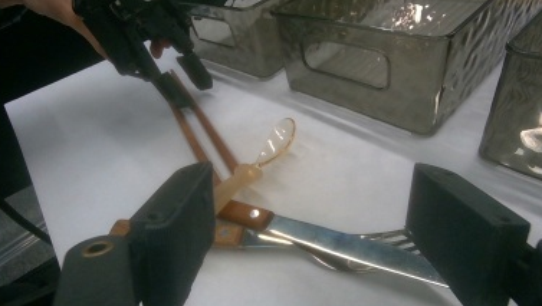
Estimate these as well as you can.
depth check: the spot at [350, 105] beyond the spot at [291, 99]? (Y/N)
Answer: N
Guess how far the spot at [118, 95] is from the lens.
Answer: 39.5 cm
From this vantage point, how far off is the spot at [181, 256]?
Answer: 7.1 cm
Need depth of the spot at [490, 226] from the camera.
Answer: 6.6 cm
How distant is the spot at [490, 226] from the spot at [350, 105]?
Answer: 20.6 cm
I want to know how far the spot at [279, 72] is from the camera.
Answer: 34.6 cm
